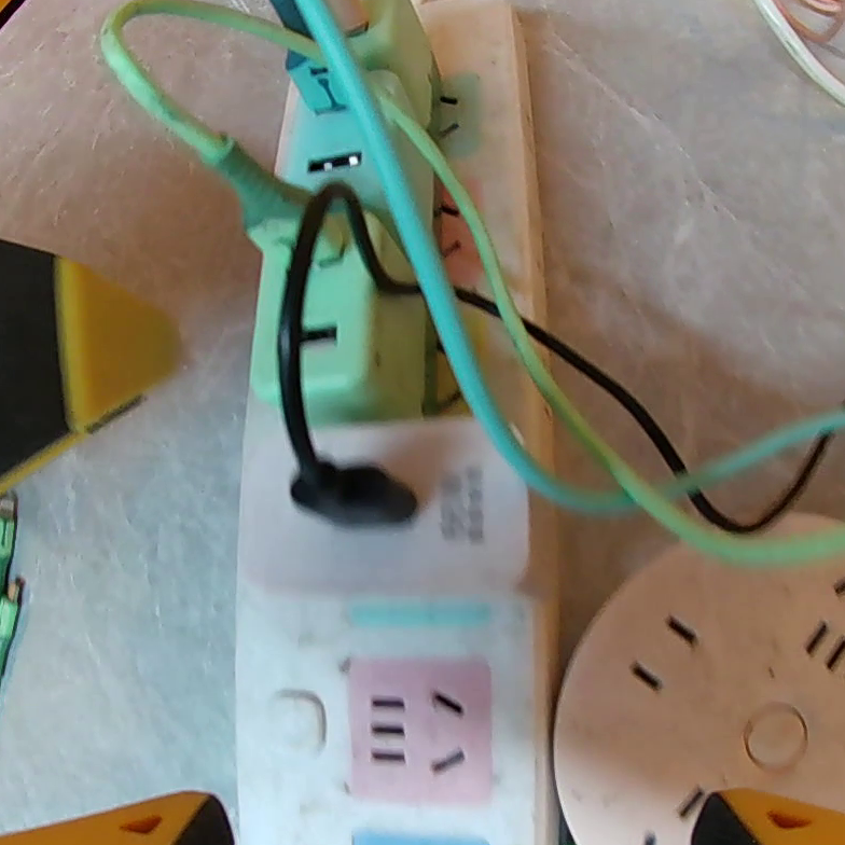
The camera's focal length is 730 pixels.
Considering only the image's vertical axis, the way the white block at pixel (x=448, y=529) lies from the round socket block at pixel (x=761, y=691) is up.
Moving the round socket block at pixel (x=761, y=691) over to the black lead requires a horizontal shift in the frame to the left.
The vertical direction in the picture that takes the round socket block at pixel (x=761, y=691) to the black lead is up.
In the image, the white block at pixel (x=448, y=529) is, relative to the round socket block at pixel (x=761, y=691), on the left.
